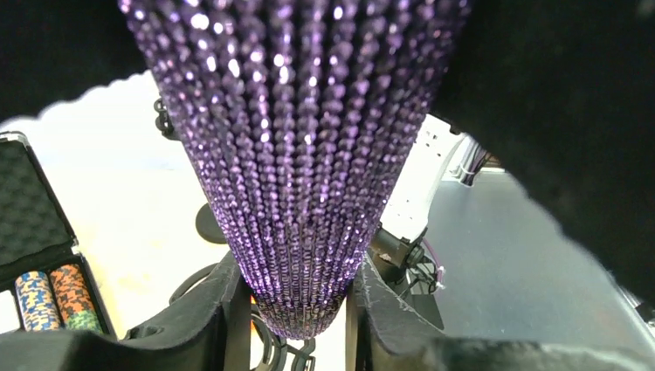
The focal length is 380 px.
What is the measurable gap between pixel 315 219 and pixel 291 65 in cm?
3.1

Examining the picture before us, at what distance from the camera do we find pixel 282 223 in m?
0.07

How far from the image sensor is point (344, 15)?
44mm

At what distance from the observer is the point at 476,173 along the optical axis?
2.963 feet

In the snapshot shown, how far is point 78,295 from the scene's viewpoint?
53.9 cm

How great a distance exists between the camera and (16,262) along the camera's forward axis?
0.56 meters

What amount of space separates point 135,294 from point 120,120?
1.211ft

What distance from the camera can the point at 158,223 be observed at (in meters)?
0.71

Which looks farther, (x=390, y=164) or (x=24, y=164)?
(x=24, y=164)

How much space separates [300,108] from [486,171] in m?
0.98

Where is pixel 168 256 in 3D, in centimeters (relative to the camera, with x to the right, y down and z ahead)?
(-28.3, 12.6, 66.0)

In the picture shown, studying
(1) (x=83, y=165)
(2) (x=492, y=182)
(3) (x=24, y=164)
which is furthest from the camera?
(2) (x=492, y=182)

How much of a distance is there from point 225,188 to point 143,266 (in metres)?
0.66

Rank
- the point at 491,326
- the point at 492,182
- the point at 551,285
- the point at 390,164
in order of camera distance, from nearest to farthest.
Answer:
the point at 390,164 < the point at 491,326 < the point at 551,285 < the point at 492,182

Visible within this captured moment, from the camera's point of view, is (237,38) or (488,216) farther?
(488,216)

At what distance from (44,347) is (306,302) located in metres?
0.06

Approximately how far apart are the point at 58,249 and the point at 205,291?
649mm

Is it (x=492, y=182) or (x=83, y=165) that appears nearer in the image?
(x=83, y=165)

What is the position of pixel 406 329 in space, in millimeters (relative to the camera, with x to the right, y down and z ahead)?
(15, 27, 69)

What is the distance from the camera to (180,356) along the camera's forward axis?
0.03 meters

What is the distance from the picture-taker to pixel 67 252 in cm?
59.3

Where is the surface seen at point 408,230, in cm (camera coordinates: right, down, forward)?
(12.0, 6.8, 56.1)

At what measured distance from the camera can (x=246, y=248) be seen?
0.08 metres
